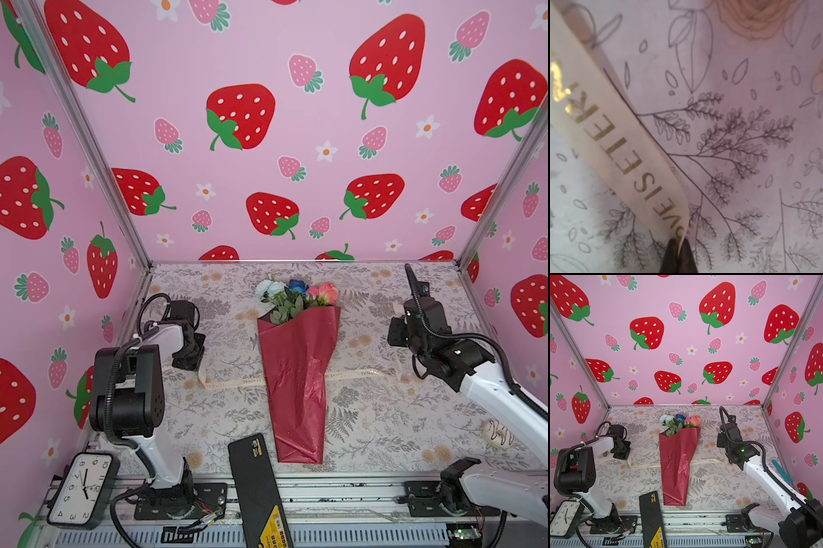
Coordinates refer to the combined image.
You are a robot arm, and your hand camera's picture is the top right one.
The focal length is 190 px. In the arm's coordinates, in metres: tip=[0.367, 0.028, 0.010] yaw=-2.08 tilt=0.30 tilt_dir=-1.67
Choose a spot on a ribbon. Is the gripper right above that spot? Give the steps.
Ribbon: at (597, 127)
Going straight down, the gripper lands at: (675, 244)
Error right in the image ≈ -0.028 m
Error up in the image ≈ 0.061 m
Image right, in the arm's axes = (cos(yaw), sin(yaw)) = (cos(-2.08), sin(-2.08)) = (-0.487, -0.873)
Image up, in the arm's axes = (-sin(yaw), cos(yaw)) = (0.873, -0.487)
Move = error right × image right + error up × image up = -0.028 × (-0.487, -0.873) + 0.061 × (0.873, -0.487) = (0.067, -0.005) m
Target = tip + move = (0.367, 0.028) + (0.067, -0.005) = (0.434, 0.023) m
Distance to move = √(0.067² + (-0.005)²) = 0.067 m
Lined up (within 0.02 m)? 0.067 ≥ 0.02, so no
